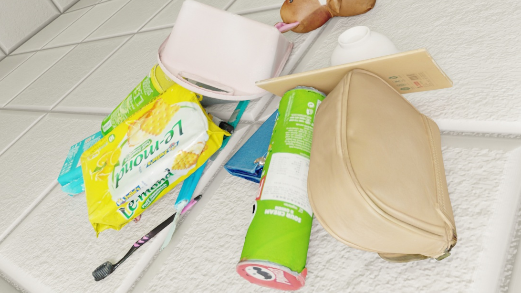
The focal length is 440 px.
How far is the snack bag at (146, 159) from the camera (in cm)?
67.9
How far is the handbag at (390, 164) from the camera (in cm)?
45.6
